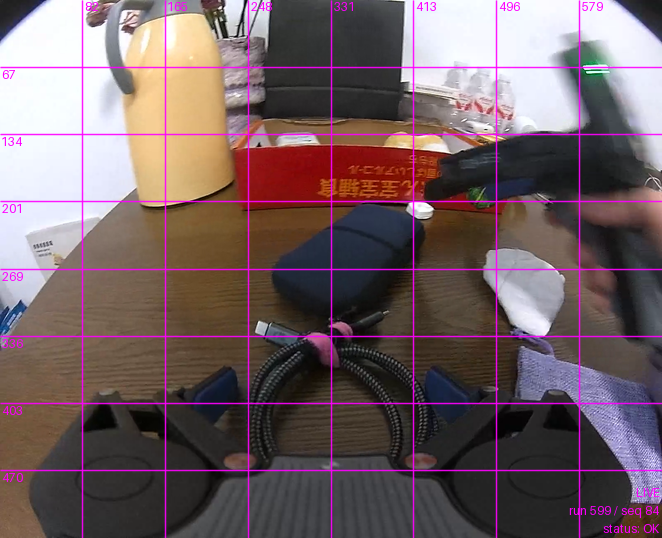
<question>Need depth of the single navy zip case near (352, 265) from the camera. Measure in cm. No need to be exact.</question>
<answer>It's 20 cm away.</answer>
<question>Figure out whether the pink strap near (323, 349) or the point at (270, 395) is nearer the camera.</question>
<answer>The point at (270, 395) is nearer the lens.</answer>
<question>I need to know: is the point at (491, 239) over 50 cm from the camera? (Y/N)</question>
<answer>N.</answer>
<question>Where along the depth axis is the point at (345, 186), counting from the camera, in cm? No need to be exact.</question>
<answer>Approximately 31 cm.</answer>
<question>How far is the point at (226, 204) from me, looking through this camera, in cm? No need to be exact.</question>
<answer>Depth: 33 cm.</answer>
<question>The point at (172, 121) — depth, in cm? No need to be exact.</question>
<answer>I'd estimate 27 cm.</answer>
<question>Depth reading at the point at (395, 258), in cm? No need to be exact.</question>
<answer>Roughly 21 cm.</answer>
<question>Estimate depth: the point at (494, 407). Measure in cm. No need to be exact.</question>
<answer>Estimated at 8 cm.</answer>
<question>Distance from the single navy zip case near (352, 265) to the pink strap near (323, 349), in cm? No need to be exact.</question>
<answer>Roughly 6 cm.</answer>
